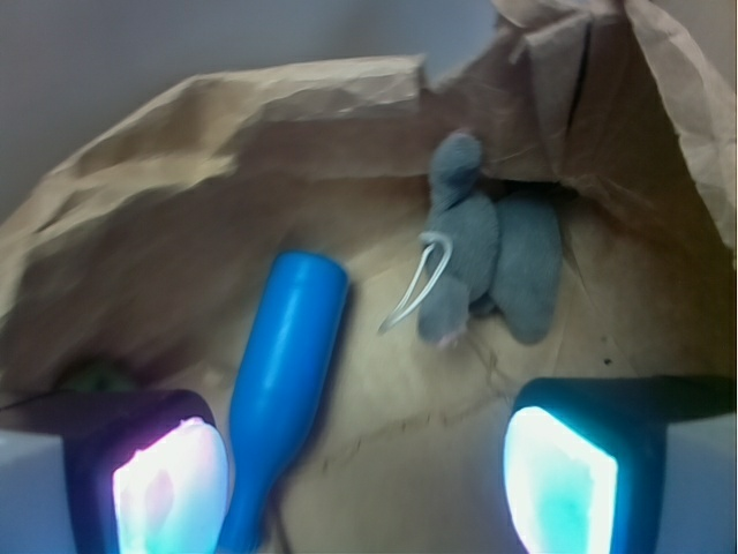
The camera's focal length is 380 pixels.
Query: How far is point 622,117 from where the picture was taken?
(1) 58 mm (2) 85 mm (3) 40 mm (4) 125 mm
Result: 2
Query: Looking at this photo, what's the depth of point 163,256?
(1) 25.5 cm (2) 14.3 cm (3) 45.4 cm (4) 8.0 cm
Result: 2
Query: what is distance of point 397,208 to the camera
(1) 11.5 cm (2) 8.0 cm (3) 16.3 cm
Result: 3
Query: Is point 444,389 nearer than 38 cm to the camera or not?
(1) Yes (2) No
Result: 1
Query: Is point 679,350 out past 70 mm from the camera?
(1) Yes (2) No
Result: 1
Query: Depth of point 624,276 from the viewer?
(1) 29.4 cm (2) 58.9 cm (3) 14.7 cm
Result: 3
